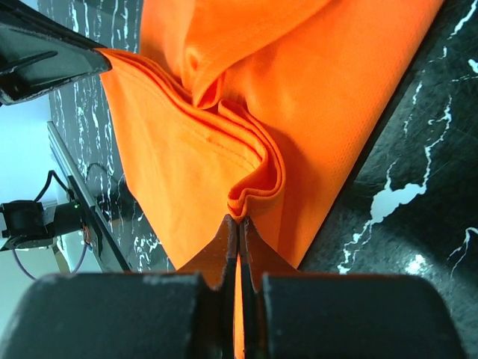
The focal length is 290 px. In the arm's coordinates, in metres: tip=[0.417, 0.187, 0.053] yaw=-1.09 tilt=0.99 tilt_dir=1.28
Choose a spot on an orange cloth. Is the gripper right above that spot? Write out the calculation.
Orange cloth: pixel (248, 105)
Going straight down, the gripper lands at: (265, 211)
Offset right in the image ≈ -0.025 m
Offset up in the image ≈ 0.057 m
Image right, in the arm's axes = (cos(yaw), sin(yaw)) = (cos(-1.09), sin(-1.09)) = (0.462, -0.887)
Image up, in the arm's axes = (-sin(yaw), cos(yaw)) = (0.887, 0.462)
Move = offset right × image right + offset up × image up = -0.025 × (0.462, -0.887) + 0.057 × (0.887, 0.462) = (0.039, 0.049) m
Target = tip + move = (0.417, 0.187) + (0.039, 0.049) = (0.456, 0.236) m
Distance to move = √(0.039² + 0.049²) = 0.063 m
Lined up (within 0.02 m)? 0.063 ≥ 0.02, so no
